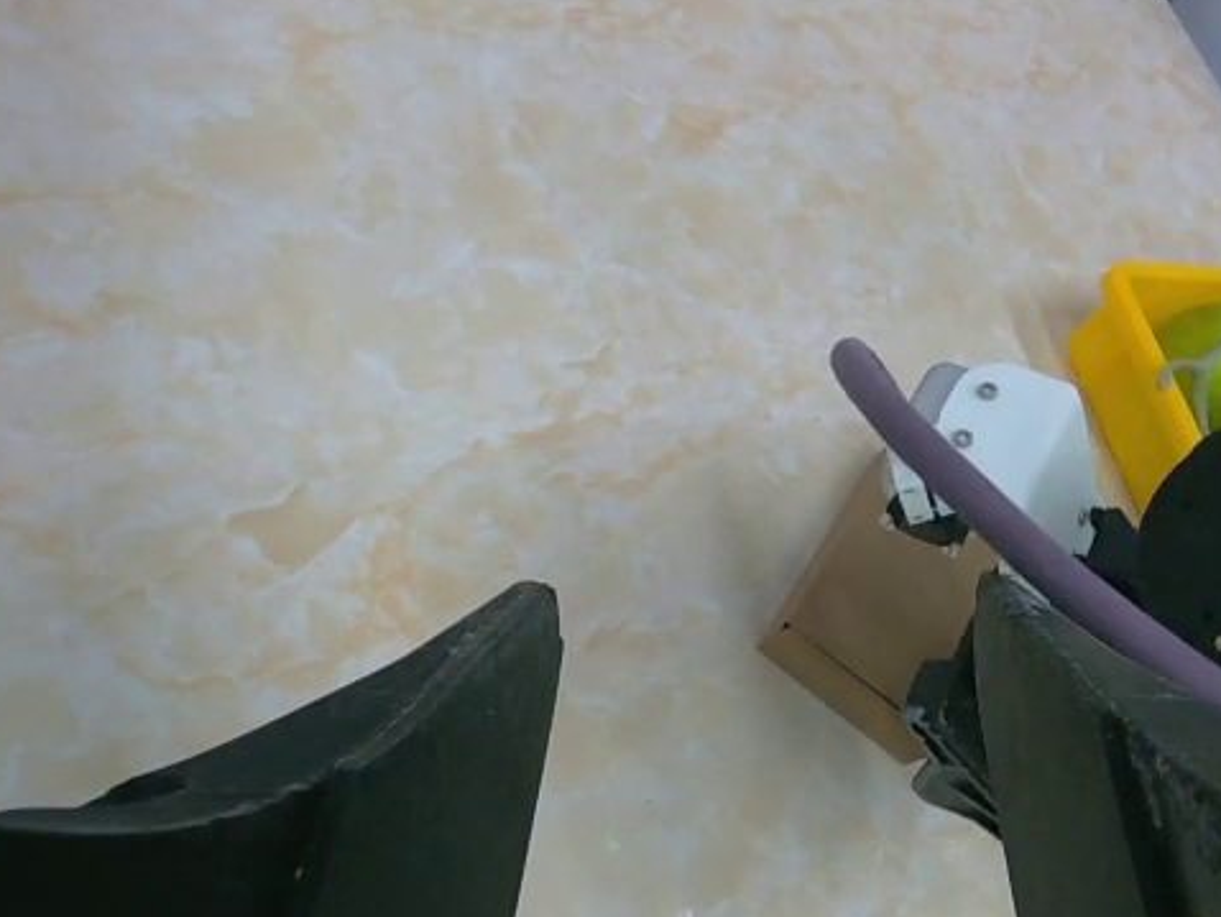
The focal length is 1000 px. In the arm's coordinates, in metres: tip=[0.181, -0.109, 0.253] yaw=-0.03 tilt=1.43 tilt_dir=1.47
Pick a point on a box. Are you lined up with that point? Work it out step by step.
Box: at (877, 606)
Spot straight below the gripper: (472, 861)
Offset right in the image ≈ 0.149 m
Offset up in the image ≈ 0.111 m
Image right, in the arm's axes = (cos(yaw), sin(yaw)) = (cos(-0.03), sin(-0.03)) = (1.000, -0.030)
Image up, in the arm's axes = (-sin(yaw), cos(yaw)) = (0.030, 1.000)
Move = offset right * image right + offset up * image up = 0.149 * (1.000, -0.030) + 0.111 * (0.030, 1.000) = (0.152, 0.107) m
Target = tip + move = (0.181, -0.109) + (0.152, 0.107) = (0.333, -0.002) m
Length of the move = sqrt(0.152^2 + 0.107^2) = 0.186 m
Lined up (within 0.02 m)? 0.186 >= 0.02, so no
